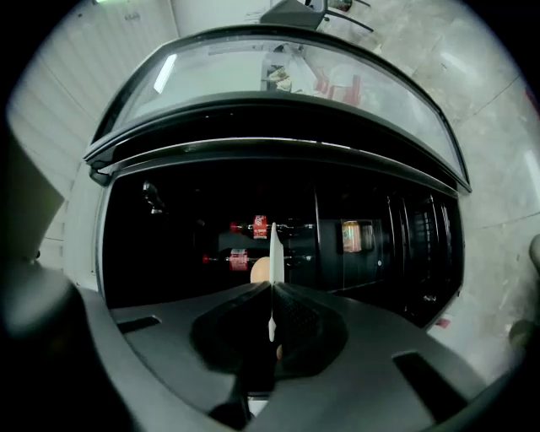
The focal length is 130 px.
Distance of the point at column 372, row 256 from the lens in inches? Use a full sentence.
=> The camera is separated from the point at column 372, row 256 by 17.3 inches.
Give the depth of the point at column 353, row 228 relative to the camera. (in inches) Use a full sentence.
=> By my estimate, the point at column 353, row 228 is 16.4 inches from the camera.
Does the point at column 352, row 286 appear deeper in the image than the point at column 171, row 159?
=> Yes
What is the true 3D distance from the point at column 171, row 159 to the point at column 352, row 286 in inches? Use a full sentence.
=> The straight-line distance between the point at column 171, row 159 and the point at column 352, row 286 is 25.1 inches.
Measure how far the point at column 375, row 224 and the point at column 372, row 256 are from each other. (in inches) Use a full sentence.
=> In the real scene, the point at column 375, row 224 and the point at column 372, row 256 are separated by 5.4 inches, point to point.
